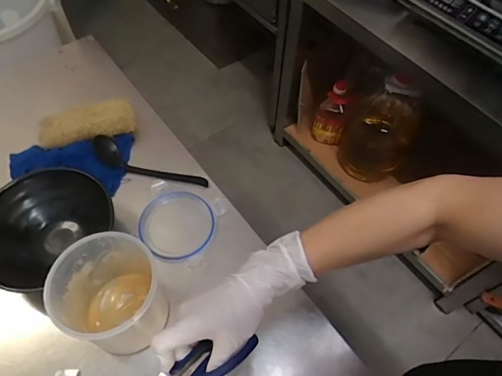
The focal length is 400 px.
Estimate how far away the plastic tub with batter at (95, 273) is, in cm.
52.3
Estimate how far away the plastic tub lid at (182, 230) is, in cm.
64.0
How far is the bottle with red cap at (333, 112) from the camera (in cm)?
156.9
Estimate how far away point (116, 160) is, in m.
0.68
